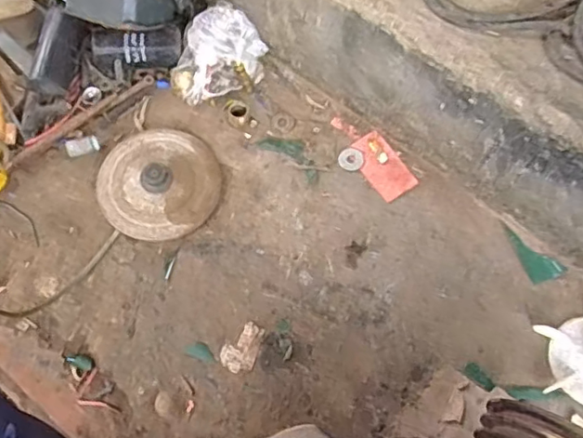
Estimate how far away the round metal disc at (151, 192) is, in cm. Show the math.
Endpoints: (94, 185), (223, 185)
Actual span ≈ 15.3 cm
Span in pixels = 223 - 94 = 129 px
Focal length ≈ 580 px
Depth = focal length × actual span / span in pixels = 580 × 15.3 / 129 = 68.8 cm
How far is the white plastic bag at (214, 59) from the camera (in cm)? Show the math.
Endpoints: (221, 1), (221, 97)
Actual span ≈ 11.9 cm
Span in pixels = 97 - 1 = 96 px
Depth = focal length × actual span / span in pixels = 580 × 11.9 / 96 = 71.9 cm
